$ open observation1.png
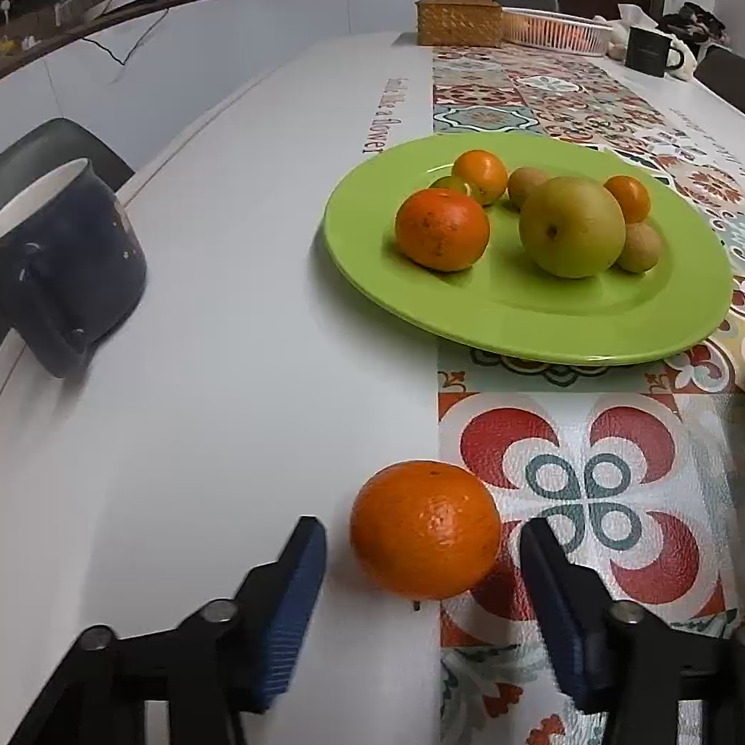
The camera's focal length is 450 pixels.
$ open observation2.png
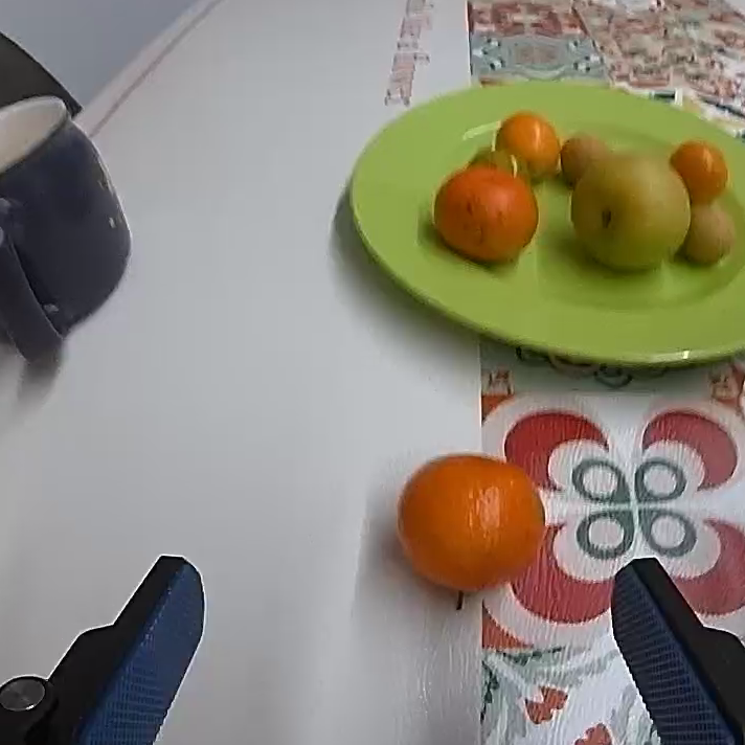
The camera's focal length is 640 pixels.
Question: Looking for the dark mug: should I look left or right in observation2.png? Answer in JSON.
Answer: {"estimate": "left"}

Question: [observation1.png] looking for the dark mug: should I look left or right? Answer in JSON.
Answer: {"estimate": "left"}

